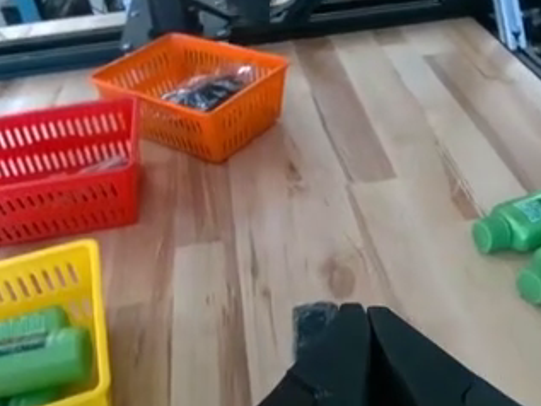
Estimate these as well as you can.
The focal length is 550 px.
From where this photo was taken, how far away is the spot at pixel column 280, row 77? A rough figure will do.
~516 mm
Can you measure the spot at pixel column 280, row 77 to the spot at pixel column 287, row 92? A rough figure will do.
~82 mm
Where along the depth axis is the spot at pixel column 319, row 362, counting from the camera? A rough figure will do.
~78 mm
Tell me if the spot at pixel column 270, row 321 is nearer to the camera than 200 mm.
nope
